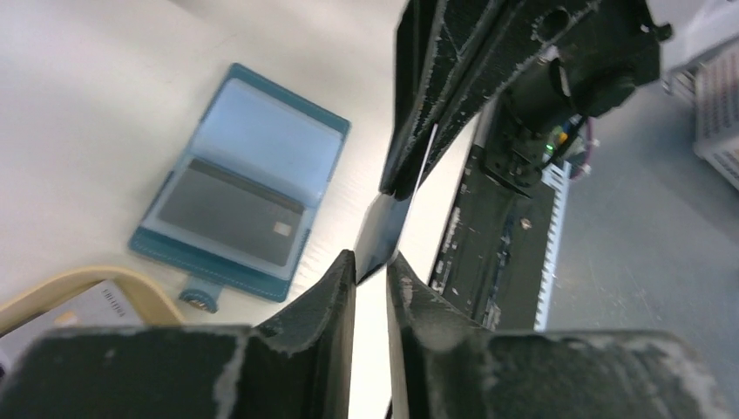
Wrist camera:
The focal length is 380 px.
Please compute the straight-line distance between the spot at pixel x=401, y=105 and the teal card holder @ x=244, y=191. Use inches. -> 5.9 inches
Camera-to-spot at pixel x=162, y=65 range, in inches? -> 10.8 inches
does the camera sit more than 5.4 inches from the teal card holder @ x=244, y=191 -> yep
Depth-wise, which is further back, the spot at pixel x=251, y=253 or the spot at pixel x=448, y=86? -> the spot at pixel x=251, y=253
